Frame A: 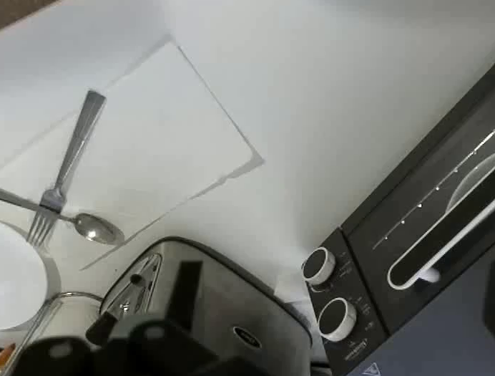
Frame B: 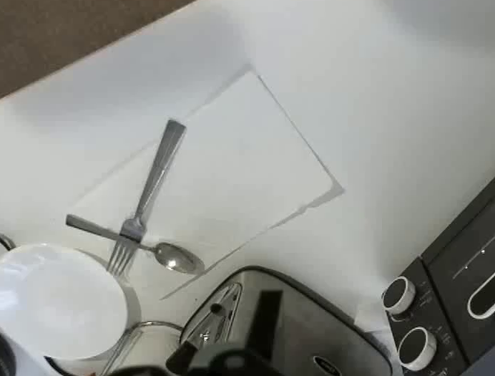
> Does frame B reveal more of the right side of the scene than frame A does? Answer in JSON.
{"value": "no"}
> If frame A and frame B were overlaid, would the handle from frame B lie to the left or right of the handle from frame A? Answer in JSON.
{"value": "right"}
